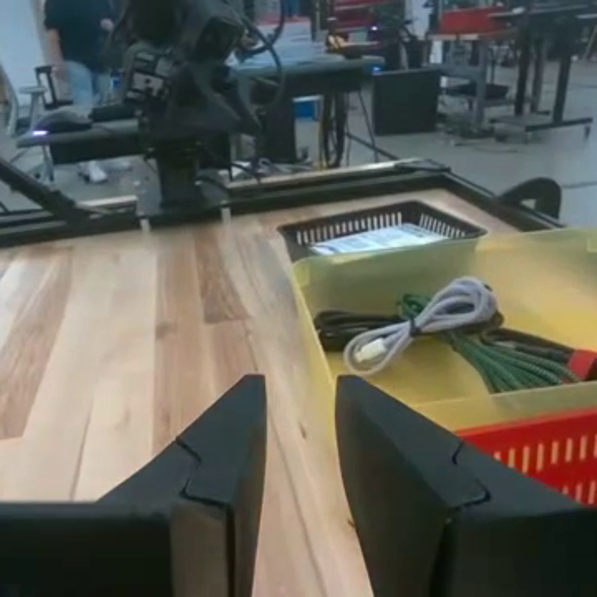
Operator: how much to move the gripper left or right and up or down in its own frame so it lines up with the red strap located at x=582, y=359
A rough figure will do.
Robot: It's 19 centimetres to the right and 9 centimetres down.
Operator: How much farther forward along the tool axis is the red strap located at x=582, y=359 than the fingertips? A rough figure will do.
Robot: Something like 20 centimetres.
